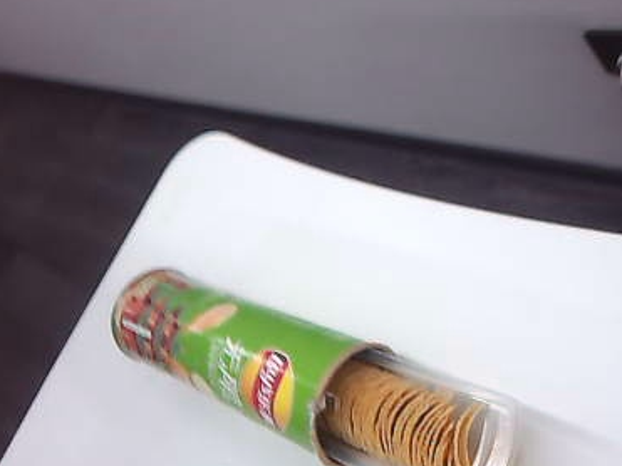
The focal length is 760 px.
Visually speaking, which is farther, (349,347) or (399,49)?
(399,49)

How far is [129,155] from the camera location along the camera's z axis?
210.3 centimetres

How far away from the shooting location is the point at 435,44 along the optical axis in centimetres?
103.9

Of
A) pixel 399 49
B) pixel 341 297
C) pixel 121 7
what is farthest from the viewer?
pixel 121 7

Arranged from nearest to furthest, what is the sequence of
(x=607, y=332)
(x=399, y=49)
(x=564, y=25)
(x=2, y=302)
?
(x=607, y=332) → (x=564, y=25) → (x=399, y=49) → (x=2, y=302)

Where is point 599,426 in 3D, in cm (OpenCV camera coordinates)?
(14.0, 9.4, 36.4)

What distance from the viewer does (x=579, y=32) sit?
0.849m

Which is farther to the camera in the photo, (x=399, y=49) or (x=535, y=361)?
(x=399, y=49)

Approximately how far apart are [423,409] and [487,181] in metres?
1.012

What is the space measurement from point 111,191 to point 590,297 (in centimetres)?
181.6

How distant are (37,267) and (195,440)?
1724mm

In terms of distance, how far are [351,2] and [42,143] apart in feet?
5.399

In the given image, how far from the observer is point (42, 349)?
6.339 ft

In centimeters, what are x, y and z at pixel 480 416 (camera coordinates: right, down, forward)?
(8.1, 8.8, 36.2)

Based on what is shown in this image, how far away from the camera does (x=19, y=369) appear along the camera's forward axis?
1.954 metres

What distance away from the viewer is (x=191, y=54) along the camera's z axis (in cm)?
156.2

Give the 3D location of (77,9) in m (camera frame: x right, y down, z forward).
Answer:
(-0.482, -0.466, 1.628)

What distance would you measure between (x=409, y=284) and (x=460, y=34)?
59.8 centimetres

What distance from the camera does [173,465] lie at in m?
0.531

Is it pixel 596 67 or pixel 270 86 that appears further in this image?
pixel 270 86

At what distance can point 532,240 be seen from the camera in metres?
0.435

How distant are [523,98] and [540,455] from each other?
2.567 feet

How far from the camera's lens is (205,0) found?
1268 mm
